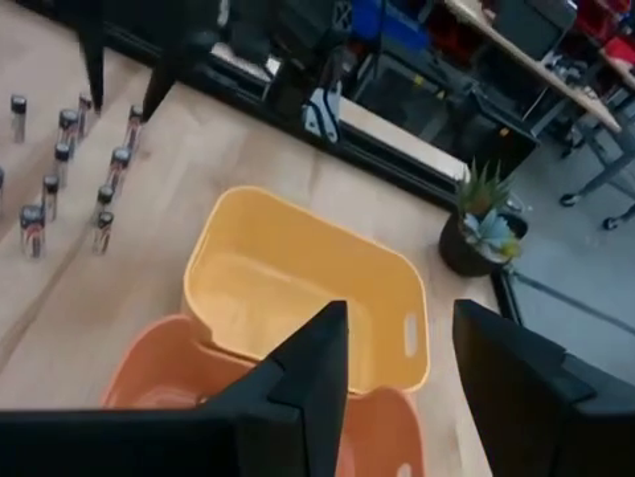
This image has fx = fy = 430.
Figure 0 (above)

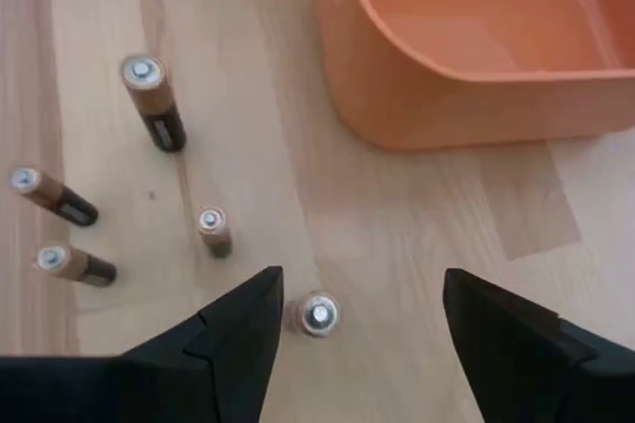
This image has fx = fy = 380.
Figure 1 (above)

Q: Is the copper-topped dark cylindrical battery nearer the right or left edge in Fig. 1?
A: left
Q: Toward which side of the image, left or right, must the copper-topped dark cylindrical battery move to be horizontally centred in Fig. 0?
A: right
